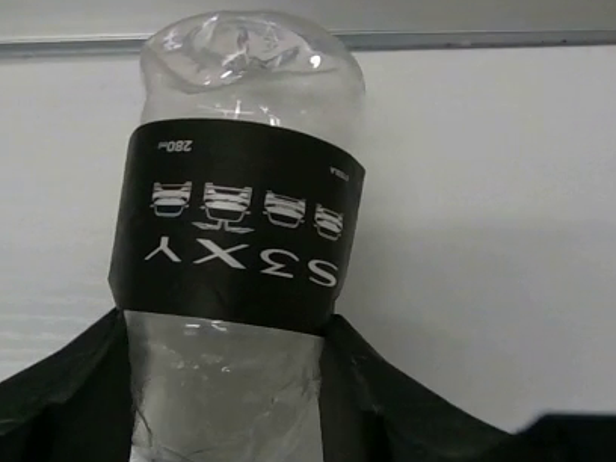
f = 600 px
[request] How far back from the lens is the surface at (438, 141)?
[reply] From the lens, the surface at (438, 141) is about 202 millimeters away.
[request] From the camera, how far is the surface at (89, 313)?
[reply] From the viewpoint of this photo, the surface at (89, 313) is 177 millimeters away.
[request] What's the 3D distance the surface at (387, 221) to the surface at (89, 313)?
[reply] The surface at (387, 221) and the surface at (89, 313) are 98 millimeters apart.
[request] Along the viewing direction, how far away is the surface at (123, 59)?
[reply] In this image, the depth of the surface at (123, 59) is roughly 200 millimeters.
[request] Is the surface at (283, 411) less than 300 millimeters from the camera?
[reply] Yes.
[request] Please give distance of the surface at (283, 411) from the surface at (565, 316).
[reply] The 3D distance between the surface at (283, 411) and the surface at (565, 316) comes to 106 millimeters.
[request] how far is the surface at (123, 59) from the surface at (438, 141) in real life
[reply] The distance of the surface at (438, 141) from the surface at (123, 59) is about 110 millimeters.
